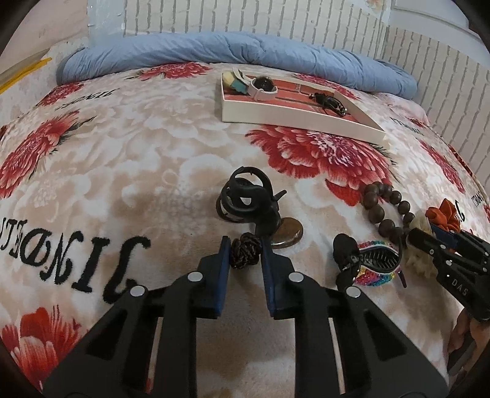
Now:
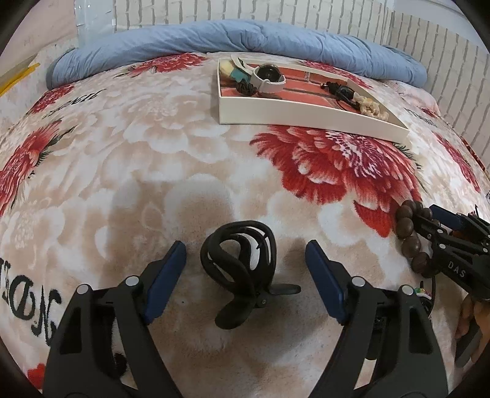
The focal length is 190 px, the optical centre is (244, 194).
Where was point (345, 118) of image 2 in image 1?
[326, 120]
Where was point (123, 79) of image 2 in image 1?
[134, 81]
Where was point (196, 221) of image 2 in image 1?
[204, 181]
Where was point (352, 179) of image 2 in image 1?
[325, 164]
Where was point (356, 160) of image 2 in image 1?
[330, 152]
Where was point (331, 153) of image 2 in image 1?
[309, 145]
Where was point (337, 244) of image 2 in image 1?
[310, 205]
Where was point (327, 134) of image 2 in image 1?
[308, 133]
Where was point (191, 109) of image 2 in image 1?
[199, 110]
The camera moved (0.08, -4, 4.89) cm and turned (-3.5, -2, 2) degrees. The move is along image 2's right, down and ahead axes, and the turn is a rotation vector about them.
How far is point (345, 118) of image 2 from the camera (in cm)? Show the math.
Same point in image 1: (326, 120)
Lens distortion: too large to triangulate
Depth ≈ 21.0 cm
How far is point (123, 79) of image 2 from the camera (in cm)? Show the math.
Same point in image 1: (134, 81)
Lens distortion: too large to triangulate
Depth ≈ 35.6 cm
